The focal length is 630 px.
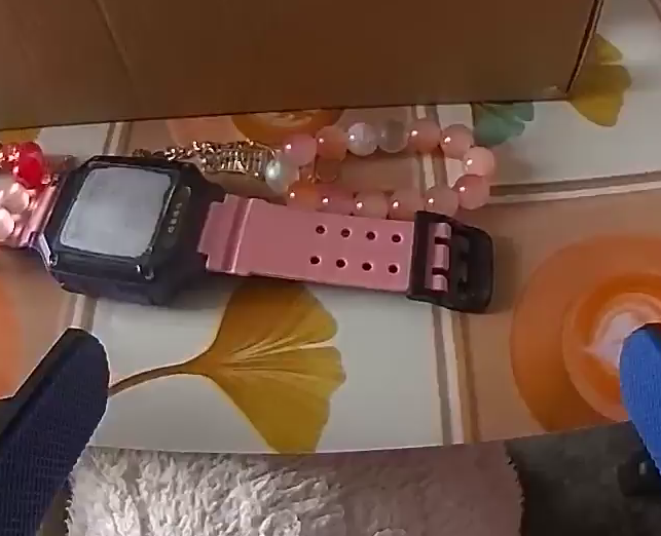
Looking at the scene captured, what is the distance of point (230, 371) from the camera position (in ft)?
0.495

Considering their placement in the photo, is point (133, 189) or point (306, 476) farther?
point (133, 189)

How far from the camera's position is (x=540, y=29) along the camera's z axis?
15.8cm

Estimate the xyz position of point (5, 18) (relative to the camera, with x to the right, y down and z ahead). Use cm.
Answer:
(-9.3, -6.6, 15.1)

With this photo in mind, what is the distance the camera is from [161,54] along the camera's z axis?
0.167 metres

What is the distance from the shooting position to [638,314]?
146 mm

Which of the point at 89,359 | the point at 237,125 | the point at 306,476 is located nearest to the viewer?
the point at 89,359

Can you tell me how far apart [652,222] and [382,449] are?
0.094 m

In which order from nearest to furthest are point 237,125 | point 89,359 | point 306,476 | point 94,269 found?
point 89,359 → point 306,476 → point 94,269 → point 237,125

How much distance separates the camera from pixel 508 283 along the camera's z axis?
154 millimetres

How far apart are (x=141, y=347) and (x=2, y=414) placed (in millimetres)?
71

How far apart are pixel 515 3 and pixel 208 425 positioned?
13.2cm

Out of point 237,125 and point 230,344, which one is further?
point 237,125

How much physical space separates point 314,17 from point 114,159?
0.228ft

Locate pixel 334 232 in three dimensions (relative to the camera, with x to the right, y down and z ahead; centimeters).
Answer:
(0.1, -0.9, 16.3)

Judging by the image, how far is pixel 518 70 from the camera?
17.2 cm

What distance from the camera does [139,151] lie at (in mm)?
185

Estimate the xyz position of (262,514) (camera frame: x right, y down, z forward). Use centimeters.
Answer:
(-1.5, 5.5, 13.2)

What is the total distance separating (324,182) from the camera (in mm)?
173

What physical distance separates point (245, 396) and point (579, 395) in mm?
78

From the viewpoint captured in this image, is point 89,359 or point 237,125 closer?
point 89,359

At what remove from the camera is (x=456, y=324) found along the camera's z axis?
0.495 ft

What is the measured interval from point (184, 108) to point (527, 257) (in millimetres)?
111
